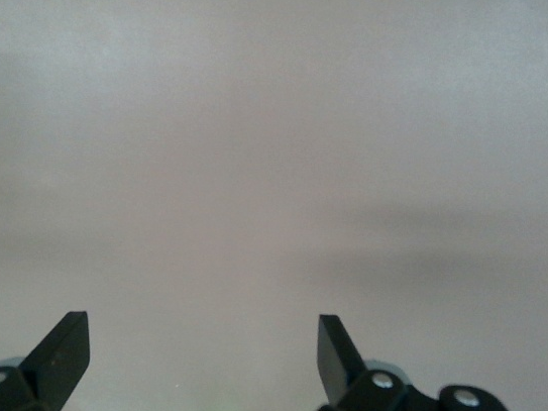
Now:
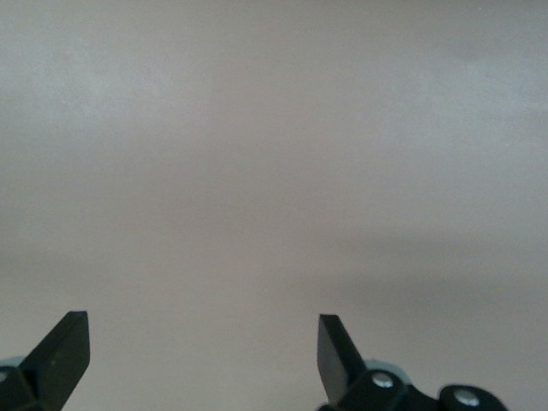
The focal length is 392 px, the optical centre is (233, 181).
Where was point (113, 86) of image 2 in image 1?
[132, 25]
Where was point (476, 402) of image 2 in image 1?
on the gripper
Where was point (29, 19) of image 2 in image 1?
out of view
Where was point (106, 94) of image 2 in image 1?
[125, 34]
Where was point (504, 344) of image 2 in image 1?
[530, 289]
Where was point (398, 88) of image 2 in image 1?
[432, 23]
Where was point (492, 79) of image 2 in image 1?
[537, 11]
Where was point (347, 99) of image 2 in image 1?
[378, 36]
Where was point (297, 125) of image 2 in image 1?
[324, 65]
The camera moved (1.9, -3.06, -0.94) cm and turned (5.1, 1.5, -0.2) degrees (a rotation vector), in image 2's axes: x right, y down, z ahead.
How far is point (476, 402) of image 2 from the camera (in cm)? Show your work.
Match in image 1: it moves with the camera, so can't triangulate
Depth ≈ 9.3 cm
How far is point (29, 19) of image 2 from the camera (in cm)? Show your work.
Match in image 1: out of view, so can't triangulate
Depth ≈ 55.3 cm
